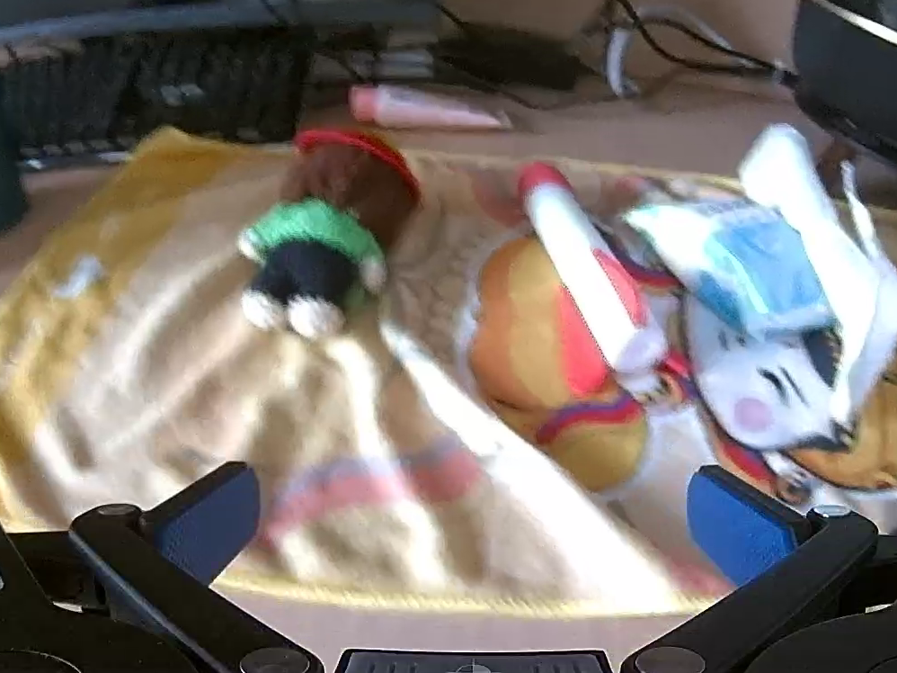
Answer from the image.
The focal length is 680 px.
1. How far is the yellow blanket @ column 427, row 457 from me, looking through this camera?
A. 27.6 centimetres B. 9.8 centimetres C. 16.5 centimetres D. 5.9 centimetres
A. 27.6 centimetres
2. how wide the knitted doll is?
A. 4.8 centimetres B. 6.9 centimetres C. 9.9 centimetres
B. 6.9 centimetres
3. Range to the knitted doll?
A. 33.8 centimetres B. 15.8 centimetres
A. 33.8 centimetres
